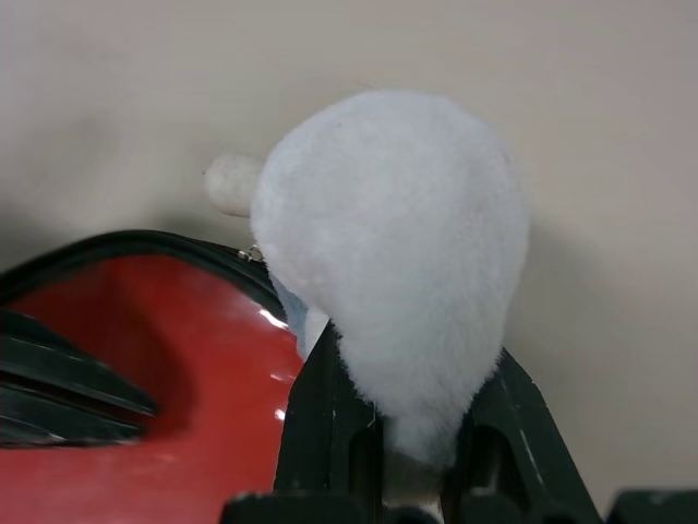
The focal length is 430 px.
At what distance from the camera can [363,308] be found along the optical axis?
61 millimetres

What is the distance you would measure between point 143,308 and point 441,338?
11.5cm

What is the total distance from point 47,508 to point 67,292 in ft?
0.216

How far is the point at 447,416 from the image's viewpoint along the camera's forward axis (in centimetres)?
6.1

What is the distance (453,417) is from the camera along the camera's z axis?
0.200ft

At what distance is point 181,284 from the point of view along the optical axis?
5.65 inches

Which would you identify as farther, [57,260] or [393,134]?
[57,260]

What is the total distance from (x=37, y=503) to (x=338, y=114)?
13.3 cm

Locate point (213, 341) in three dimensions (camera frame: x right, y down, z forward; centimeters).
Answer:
(-4.1, 2.5, 13.6)

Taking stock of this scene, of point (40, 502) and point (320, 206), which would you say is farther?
point (40, 502)

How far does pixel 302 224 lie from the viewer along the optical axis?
6.8 centimetres

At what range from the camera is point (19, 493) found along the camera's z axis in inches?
4.68

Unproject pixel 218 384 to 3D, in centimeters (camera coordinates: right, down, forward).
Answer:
(-3.7, 3.7, 13.0)

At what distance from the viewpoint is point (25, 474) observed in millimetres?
120

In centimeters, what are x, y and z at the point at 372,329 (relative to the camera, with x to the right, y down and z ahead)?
(0.4, 0.9, 6.1)

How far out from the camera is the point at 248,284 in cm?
13.8

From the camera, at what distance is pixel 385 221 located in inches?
2.40

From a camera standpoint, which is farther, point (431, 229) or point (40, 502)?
point (40, 502)

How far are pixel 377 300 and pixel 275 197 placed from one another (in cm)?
2.6

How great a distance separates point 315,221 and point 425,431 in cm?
3.5

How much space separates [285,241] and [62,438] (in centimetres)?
9.5
